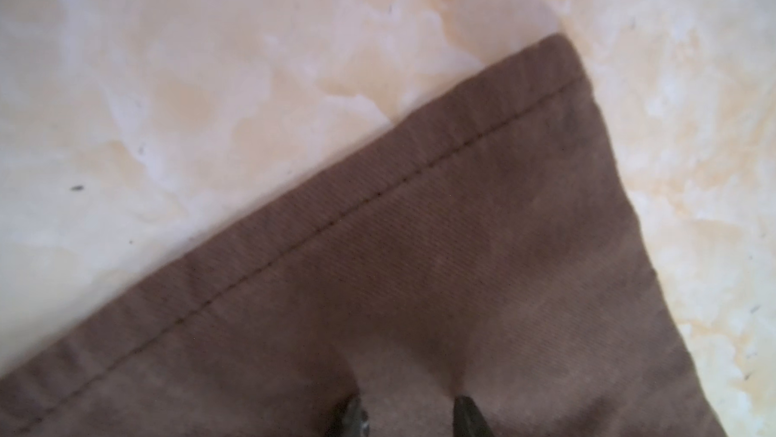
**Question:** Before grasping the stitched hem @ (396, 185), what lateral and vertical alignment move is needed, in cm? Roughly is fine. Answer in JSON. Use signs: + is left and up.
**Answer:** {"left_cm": 0, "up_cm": 7}

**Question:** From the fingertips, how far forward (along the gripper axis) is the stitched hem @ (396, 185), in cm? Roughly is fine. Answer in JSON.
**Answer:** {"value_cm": 2}

